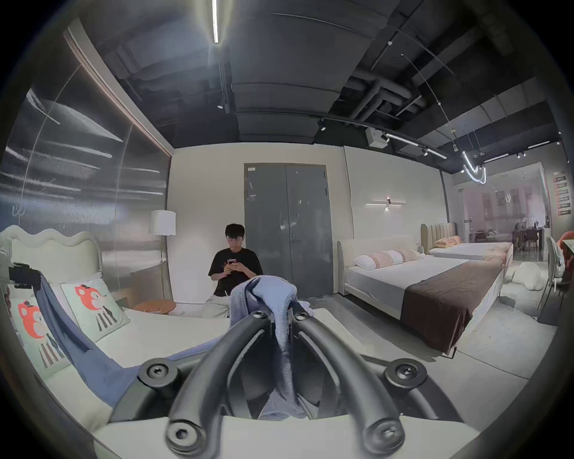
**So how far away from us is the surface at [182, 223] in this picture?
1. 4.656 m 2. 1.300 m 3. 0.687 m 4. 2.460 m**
4

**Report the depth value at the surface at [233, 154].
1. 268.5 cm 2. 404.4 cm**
1

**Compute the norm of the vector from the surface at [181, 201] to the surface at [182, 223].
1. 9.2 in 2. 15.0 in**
2

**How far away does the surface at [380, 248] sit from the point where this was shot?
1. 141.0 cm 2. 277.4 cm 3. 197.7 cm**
2

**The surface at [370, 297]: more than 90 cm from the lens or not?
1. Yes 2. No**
1

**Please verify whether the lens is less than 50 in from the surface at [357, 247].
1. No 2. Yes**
1

